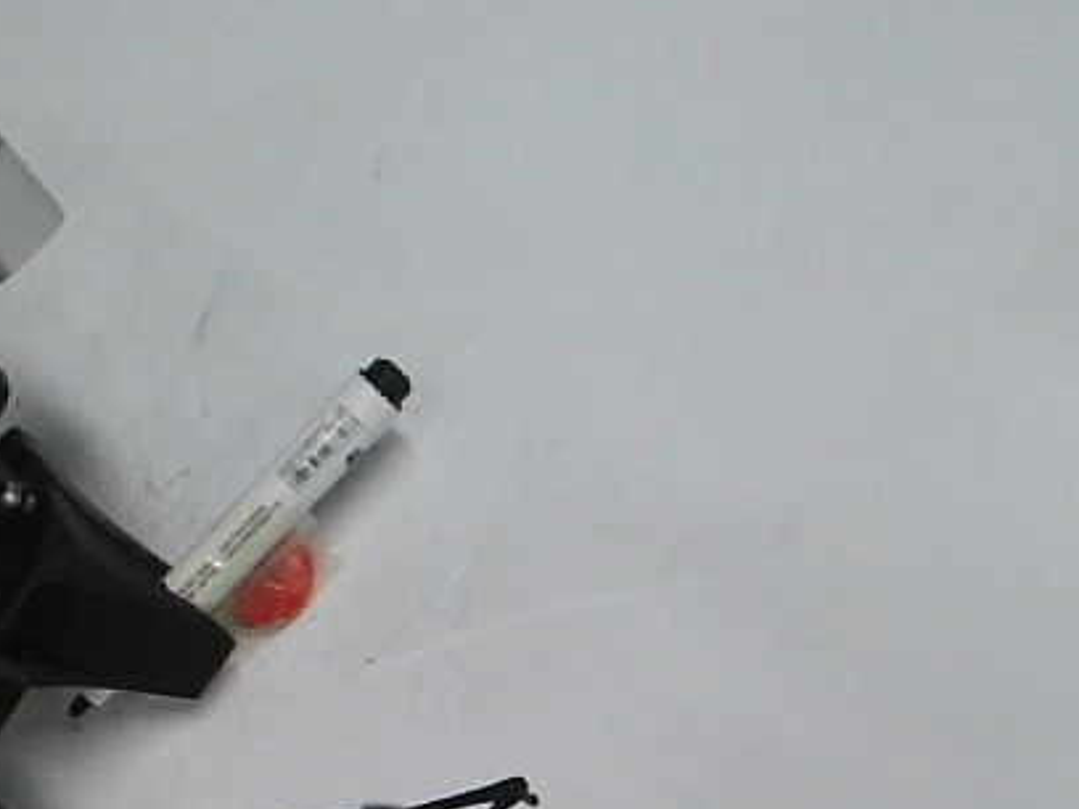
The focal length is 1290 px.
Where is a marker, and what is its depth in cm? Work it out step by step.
Location: (289, 495)
Endpoints: (186, 598), (399, 370)
Apparent size = sqrt((399 - 186)**2 + (598 - 370)**2) = 312 px
Physical size ~ 8.1 cm
Depth = focal length * physical size / apparent size = 1290 * 8.1 / 312 = 33.5 cm
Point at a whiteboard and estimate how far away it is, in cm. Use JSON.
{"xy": [762, 350], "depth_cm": 30.5}
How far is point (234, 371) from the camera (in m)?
0.377
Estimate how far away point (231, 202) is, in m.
0.399
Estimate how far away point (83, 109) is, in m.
0.441
